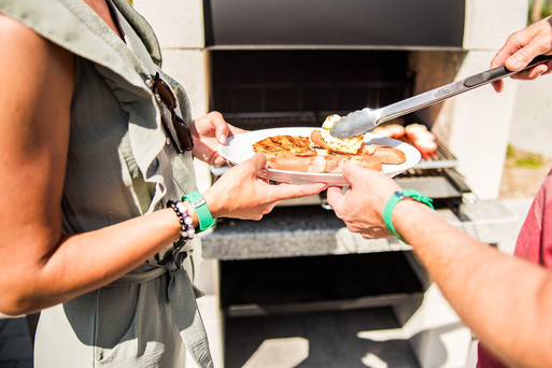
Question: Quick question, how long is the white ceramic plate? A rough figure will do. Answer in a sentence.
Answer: My estimate is 307 millimetres.

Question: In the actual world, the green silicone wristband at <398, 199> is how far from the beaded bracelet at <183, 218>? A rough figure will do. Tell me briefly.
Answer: Best guess: 239 millimetres.

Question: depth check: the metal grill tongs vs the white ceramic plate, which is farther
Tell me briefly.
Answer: The white ceramic plate.

